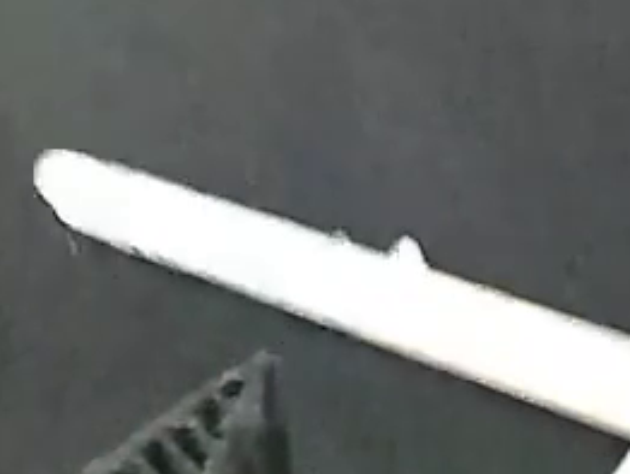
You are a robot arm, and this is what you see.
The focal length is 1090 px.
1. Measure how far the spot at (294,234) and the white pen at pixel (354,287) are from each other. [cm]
1.7
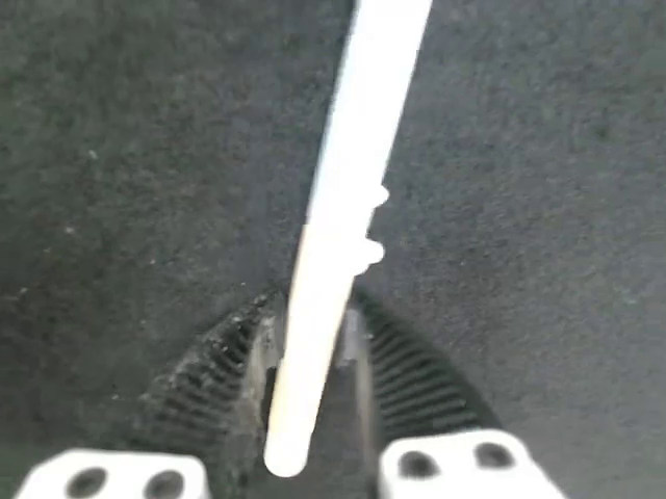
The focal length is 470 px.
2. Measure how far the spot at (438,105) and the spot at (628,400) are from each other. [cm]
11.4
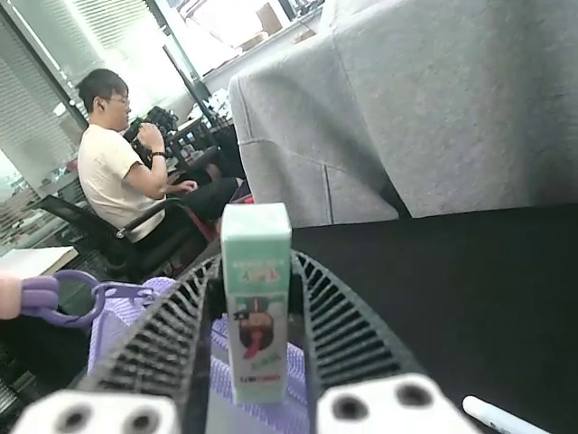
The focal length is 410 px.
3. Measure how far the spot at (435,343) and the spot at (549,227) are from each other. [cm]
15.3
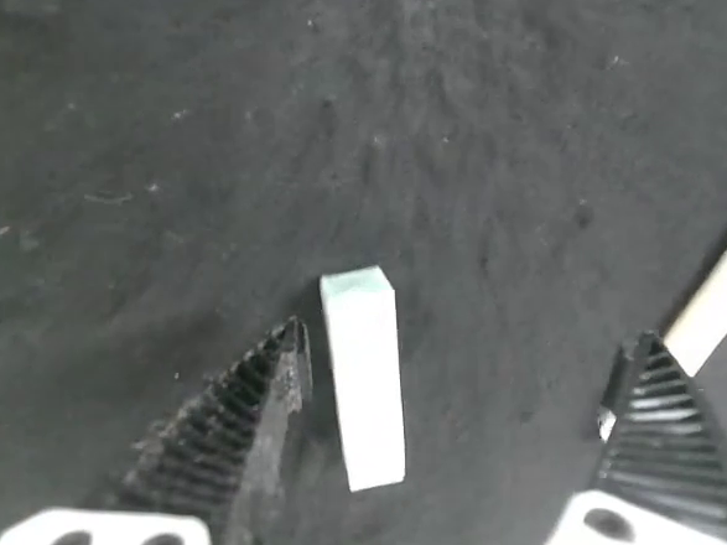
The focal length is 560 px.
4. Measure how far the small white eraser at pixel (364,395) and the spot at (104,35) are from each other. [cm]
10.2
